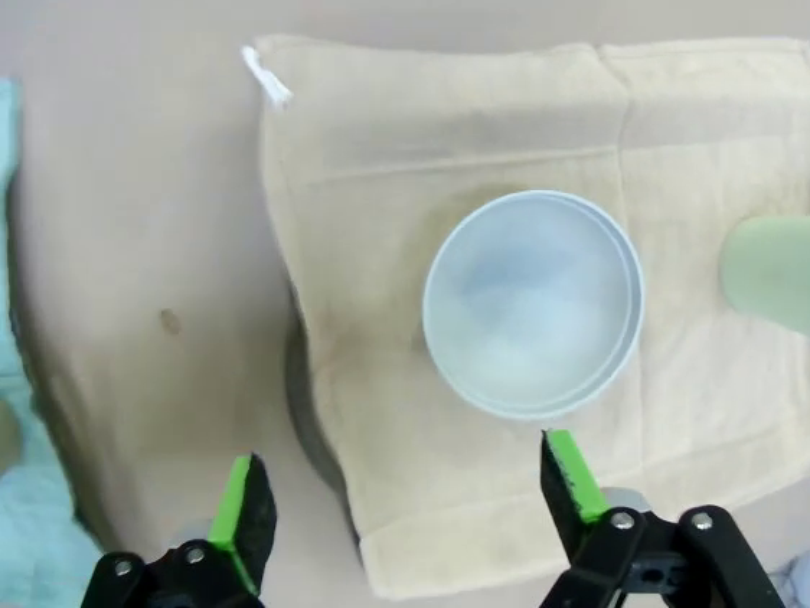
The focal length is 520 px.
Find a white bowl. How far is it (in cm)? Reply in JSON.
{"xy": [533, 294], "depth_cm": 28.9}
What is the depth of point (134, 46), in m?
0.247
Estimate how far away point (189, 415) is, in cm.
28.5
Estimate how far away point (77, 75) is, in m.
0.242
